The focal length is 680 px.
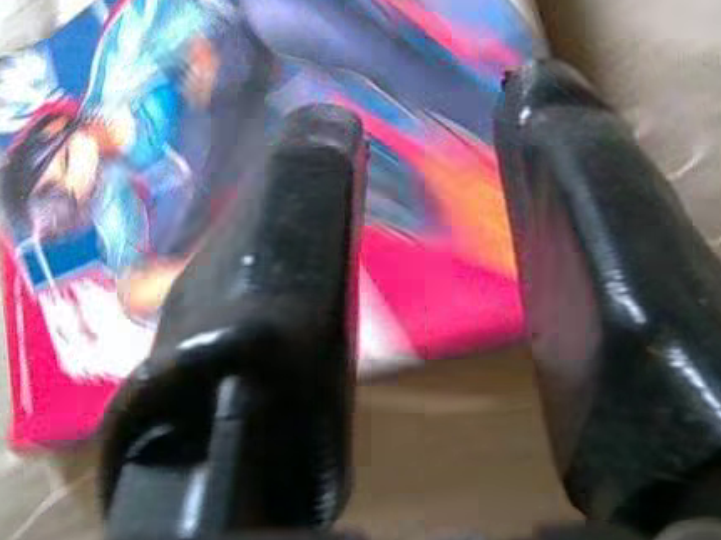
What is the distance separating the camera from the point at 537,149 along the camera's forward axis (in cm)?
7.5

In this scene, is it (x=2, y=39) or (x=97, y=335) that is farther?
(x=2, y=39)

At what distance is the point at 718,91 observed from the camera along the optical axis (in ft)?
0.433

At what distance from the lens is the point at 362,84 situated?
166 mm

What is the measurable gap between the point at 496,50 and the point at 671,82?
0.134ft

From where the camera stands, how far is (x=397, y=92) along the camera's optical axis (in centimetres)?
16.1

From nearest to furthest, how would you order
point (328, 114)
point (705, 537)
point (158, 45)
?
1. point (705, 537)
2. point (328, 114)
3. point (158, 45)

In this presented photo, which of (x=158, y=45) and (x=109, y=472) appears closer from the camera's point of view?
(x=109, y=472)

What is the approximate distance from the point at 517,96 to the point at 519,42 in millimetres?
67

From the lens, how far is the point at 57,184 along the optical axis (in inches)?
9.92

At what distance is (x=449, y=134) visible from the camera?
0.154 meters

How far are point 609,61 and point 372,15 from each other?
0.061 meters

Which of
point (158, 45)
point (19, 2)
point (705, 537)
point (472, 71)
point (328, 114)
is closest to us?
point (705, 537)

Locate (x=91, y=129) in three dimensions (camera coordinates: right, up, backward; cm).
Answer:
(-9.5, 5.0, -24.2)

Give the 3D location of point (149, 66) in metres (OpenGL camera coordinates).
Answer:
(-0.071, 0.069, -0.227)

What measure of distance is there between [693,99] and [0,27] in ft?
0.919

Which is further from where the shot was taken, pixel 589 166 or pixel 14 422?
pixel 14 422

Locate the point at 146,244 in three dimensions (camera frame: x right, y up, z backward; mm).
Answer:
(-68, 8, -221)

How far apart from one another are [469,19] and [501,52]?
0.012 metres

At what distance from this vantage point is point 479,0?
156 millimetres

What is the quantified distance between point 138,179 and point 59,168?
0.047 metres

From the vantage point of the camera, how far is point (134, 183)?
0.226 meters

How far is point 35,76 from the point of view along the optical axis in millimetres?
272
